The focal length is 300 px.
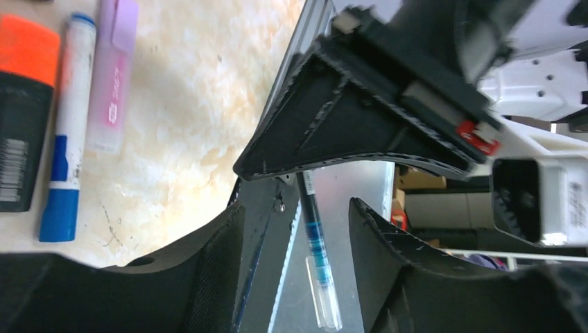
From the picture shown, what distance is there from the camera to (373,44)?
0.135 m

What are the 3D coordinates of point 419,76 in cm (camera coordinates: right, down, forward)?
(5.4, -4.0, 13.4)

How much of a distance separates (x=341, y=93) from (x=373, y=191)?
2.083 ft

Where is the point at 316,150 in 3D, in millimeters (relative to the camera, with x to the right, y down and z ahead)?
(9, -9, 161)

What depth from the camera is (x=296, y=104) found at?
0.523ft

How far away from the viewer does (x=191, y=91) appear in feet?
0.921

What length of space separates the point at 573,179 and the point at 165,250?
0.563 ft

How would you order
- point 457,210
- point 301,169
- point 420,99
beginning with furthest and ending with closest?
1. point 457,210
2. point 301,169
3. point 420,99

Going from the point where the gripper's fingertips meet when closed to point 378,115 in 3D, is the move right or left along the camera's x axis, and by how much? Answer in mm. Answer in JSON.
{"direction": "right", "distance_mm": 41}

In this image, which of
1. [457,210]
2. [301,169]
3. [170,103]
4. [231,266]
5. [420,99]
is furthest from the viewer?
[457,210]

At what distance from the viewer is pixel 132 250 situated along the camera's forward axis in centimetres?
22.2

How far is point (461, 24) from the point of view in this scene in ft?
0.460

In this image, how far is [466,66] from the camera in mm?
143

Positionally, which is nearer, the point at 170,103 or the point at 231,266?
the point at 231,266

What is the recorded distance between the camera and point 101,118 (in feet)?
0.646

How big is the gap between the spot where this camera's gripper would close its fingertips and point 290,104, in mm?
54

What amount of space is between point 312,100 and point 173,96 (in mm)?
160

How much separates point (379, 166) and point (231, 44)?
58.3 cm

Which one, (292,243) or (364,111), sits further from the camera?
(292,243)

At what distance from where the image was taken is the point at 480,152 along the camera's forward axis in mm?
137

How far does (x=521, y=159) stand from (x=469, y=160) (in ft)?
0.095

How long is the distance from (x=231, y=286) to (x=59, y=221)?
12.9 cm

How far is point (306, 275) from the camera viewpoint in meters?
0.429

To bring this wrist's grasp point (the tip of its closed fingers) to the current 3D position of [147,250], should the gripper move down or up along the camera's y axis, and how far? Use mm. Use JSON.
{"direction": "down", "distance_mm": 46}

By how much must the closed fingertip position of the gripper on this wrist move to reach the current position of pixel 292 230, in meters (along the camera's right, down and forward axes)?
(-0.009, 0.067, 0.255)

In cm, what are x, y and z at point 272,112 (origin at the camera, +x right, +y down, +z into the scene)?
(-1.4, -2.9, 16.2)

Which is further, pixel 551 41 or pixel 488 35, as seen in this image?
pixel 551 41
